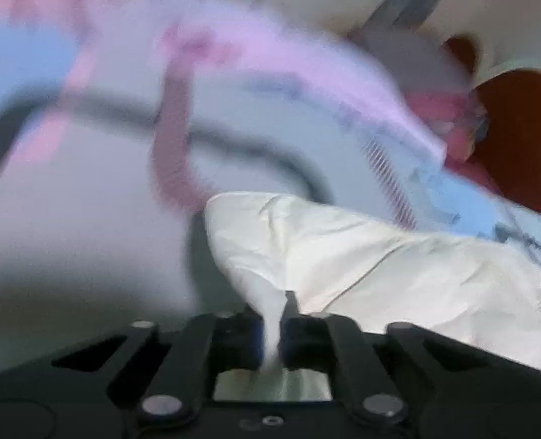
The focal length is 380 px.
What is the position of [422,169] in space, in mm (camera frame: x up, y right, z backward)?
(62, 192, -442)

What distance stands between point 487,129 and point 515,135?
0.456ft

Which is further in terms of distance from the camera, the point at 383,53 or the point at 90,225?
the point at 383,53

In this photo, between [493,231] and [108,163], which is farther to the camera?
[493,231]

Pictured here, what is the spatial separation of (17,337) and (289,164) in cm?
22.6

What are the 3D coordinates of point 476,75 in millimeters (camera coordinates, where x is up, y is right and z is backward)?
(683, 982, -1501)

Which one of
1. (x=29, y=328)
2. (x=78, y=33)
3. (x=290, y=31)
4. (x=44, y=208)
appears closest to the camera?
(x=29, y=328)

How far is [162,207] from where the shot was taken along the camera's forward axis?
20.0 cm

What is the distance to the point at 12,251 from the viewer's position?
136mm

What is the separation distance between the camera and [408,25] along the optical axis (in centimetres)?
157.0

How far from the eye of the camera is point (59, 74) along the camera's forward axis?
0.21 m

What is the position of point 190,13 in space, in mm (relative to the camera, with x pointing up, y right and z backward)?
(256, -100, -411)

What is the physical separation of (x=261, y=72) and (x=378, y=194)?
8.13 inches

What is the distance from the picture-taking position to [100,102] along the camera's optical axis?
220 millimetres

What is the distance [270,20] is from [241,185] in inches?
15.81

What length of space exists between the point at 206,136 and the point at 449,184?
0.35m

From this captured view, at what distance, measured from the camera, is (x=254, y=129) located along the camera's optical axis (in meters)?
0.30

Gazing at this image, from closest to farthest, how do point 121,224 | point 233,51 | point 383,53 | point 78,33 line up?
point 121,224
point 78,33
point 233,51
point 383,53

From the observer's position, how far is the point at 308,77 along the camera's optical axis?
0.48m

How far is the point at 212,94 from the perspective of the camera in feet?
0.97

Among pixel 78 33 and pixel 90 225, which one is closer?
pixel 90 225

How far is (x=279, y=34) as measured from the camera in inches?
19.97

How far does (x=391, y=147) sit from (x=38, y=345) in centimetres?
41.5
